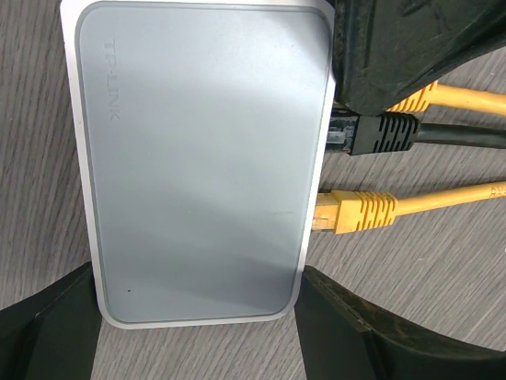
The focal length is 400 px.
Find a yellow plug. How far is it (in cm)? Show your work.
Location: (349, 211)
Endpoints: (354, 231), (355, 191)
Size in pixels = √((355 − 354)² + (231 − 191)²) = 40 px
True size ≈ 1.4 cm
Distance = focal length × true size / size in pixels = 400 × 1.4 / 40 = 14.0 cm
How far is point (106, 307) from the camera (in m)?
0.133
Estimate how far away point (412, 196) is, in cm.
14.6
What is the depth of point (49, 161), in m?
0.129
